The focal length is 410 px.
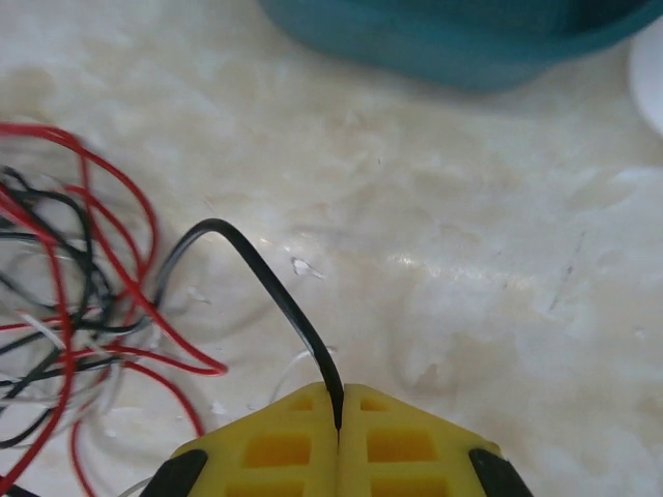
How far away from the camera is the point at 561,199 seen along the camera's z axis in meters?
0.180

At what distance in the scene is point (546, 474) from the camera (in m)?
0.183

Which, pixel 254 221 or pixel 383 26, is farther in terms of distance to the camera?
pixel 254 221

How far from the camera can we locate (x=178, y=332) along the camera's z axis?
0.627 feet

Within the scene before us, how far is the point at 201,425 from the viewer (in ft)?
0.631

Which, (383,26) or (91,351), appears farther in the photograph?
(91,351)

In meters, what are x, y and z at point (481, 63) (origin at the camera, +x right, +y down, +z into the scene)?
(0.050, -0.063, 0.134)

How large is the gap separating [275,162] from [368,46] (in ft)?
0.212

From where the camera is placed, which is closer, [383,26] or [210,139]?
[383,26]

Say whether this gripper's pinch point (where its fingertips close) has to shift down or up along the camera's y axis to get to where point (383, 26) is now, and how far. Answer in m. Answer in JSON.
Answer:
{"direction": "up", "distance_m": 0.103}

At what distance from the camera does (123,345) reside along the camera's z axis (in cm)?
19.2

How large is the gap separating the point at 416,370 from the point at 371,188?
0.085 metres

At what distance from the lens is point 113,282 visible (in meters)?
0.192

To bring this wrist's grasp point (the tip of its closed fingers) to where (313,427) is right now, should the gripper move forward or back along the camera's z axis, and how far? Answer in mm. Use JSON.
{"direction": "back", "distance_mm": 22}

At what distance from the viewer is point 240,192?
18.8 cm

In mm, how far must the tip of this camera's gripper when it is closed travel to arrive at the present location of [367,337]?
95

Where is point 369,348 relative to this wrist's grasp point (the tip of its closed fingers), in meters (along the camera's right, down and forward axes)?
(0.017, 0.008, 0.093)

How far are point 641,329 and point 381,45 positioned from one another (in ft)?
0.543

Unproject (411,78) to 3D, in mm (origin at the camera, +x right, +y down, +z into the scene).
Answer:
(36, -78, 182)

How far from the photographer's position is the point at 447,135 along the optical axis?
0.597 feet

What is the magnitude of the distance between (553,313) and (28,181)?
0.253 metres

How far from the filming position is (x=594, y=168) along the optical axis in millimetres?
179

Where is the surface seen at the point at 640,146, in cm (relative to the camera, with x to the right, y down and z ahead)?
(13.6, -4.7, 17.7)

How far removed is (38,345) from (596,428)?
263mm

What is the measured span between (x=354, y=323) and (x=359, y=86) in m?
0.108
